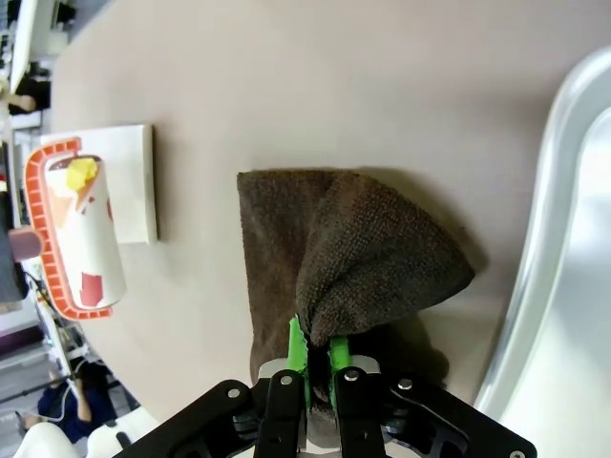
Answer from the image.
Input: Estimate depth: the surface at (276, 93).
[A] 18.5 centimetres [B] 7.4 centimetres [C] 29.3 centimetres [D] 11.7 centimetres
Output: A
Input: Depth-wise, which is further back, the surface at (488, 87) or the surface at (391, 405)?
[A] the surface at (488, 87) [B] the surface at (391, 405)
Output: A
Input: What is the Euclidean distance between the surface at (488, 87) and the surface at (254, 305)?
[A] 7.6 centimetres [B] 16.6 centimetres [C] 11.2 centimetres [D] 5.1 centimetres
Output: B
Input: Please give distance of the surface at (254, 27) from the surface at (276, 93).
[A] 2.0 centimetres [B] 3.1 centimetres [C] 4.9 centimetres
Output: C
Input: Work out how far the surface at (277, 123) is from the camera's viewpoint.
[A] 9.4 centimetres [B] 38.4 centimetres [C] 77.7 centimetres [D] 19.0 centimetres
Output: D
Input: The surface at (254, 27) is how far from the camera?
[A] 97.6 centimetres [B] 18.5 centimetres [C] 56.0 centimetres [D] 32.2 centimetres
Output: B
